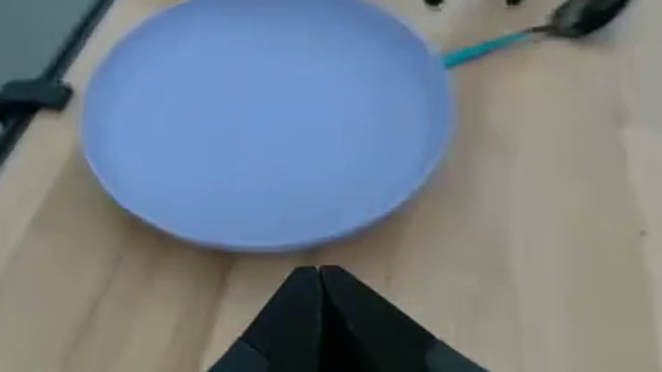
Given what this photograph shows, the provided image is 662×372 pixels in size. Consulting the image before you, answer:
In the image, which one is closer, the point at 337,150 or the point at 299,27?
the point at 337,150

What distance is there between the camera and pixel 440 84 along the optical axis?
15.37 inches

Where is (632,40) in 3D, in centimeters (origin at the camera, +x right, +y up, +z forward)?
(22.8, 11.1, 47.1)

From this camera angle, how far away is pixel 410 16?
1.596 ft

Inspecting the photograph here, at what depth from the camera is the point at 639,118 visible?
42.0cm

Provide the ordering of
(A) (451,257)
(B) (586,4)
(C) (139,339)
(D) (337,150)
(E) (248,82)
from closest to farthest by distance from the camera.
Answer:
(C) (139,339) < (A) (451,257) < (D) (337,150) < (E) (248,82) < (B) (586,4)

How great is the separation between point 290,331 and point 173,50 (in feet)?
1.28

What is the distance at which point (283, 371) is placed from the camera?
0.213 ft

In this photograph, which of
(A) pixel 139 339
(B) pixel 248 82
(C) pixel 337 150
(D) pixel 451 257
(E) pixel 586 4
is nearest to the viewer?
(A) pixel 139 339

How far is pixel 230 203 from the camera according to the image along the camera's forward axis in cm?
35.9

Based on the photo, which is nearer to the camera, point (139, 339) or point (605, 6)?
point (139, 339)

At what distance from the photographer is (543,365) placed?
310 mm

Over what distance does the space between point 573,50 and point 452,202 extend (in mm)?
181

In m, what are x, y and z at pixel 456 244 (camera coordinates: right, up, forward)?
(0.073, -0.035, 0.352)

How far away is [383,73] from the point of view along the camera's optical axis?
0.42m

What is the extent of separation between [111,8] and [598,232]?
416mm

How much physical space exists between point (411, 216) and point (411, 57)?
0.388ft

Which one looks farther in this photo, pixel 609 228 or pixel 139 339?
pixel 609 228

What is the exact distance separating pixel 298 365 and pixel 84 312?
28.8 centimetres

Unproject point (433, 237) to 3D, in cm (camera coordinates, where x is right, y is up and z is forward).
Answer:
(6.0, -3.1, 35.4)

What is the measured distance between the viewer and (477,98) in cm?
42.8

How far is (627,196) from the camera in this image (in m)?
0.38

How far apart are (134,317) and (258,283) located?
7.3 cm
